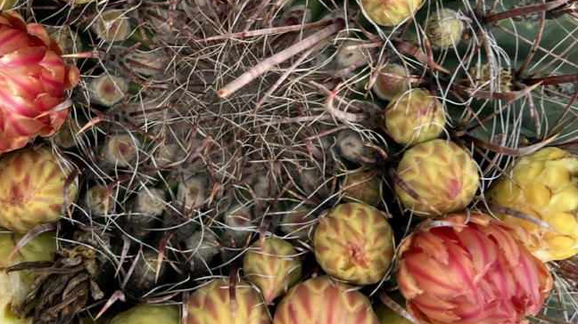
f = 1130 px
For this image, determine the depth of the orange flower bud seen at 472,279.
23cm
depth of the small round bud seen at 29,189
25cm
